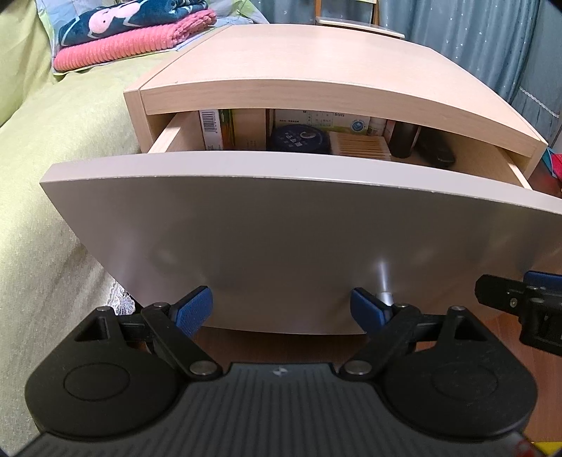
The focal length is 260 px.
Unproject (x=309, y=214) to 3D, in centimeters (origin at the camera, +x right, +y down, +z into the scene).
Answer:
(0.9, -0.6, 9.6)

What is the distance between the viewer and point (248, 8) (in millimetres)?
1011

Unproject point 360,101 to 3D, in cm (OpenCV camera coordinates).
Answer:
(5.2, -8.9, 16.1)

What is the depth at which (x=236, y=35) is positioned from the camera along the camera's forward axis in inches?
10.88

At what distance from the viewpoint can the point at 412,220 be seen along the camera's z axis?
0.314 feet

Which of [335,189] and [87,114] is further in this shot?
[87,114]

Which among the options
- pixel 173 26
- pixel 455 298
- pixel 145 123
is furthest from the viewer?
pixel 173 26

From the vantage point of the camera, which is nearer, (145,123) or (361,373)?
(361,373)

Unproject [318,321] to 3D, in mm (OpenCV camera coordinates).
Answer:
(23, 62, 171)

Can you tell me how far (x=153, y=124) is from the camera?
0.602 feet

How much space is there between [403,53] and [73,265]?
50.7 centimetres

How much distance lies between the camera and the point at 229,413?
0.04 m

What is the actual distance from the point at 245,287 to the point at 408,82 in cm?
19.6

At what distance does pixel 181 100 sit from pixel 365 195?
153 millimetres

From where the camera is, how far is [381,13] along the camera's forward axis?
40.21 inches

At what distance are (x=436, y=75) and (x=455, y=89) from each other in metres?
0.04

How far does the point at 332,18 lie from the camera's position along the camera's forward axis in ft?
3.31

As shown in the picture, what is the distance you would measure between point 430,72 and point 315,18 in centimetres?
122.8

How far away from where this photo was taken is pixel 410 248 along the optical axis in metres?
0.11

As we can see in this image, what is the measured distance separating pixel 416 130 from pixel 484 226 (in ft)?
0.78

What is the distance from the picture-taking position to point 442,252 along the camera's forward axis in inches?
4.36

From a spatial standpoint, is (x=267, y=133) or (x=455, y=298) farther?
(x=267, y=133)

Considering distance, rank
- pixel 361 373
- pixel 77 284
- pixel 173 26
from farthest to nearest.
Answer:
pixel 173 26
pixel 77 284
pixel 361 373
